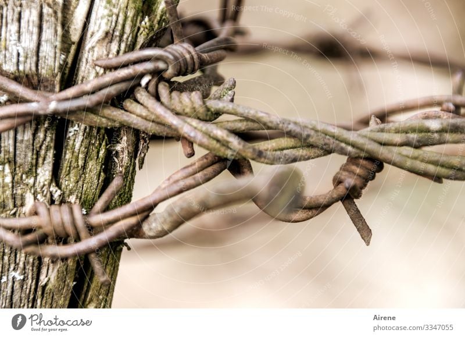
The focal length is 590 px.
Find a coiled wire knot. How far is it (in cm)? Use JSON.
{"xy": [68, 229], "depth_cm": 17.4}
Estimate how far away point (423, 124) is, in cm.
18.1
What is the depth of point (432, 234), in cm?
25.6
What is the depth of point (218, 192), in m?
0.171
